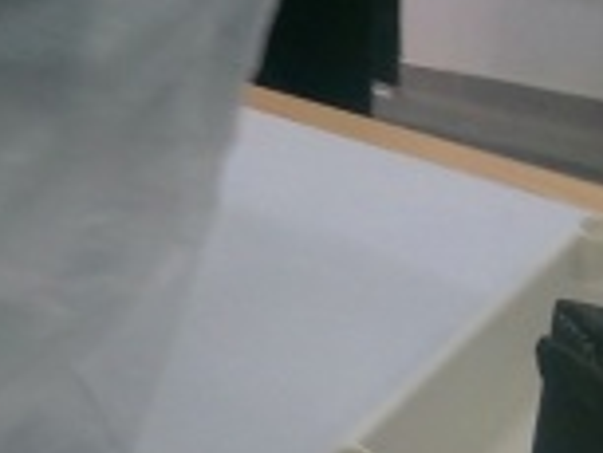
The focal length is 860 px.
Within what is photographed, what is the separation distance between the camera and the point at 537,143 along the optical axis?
1.914 m

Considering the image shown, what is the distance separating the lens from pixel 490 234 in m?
0.540

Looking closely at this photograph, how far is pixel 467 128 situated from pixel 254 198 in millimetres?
1470

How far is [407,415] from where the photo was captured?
316 mm

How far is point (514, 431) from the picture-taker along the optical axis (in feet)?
1.300

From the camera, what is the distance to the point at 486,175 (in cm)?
62.3

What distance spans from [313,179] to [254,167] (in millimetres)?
46

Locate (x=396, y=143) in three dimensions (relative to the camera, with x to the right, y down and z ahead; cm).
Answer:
(6.7, -6.0, 66.3)

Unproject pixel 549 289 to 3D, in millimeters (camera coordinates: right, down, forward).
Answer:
(104, 28, 382)

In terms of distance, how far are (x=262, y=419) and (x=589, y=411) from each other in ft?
1.104

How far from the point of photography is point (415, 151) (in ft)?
2.137

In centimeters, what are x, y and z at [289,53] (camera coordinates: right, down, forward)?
(-3.0, -33.0, 169.6)

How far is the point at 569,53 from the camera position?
1.921 m

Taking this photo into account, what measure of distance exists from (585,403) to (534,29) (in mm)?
1952

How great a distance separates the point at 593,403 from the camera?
91 millimetres

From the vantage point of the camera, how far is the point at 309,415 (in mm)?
417
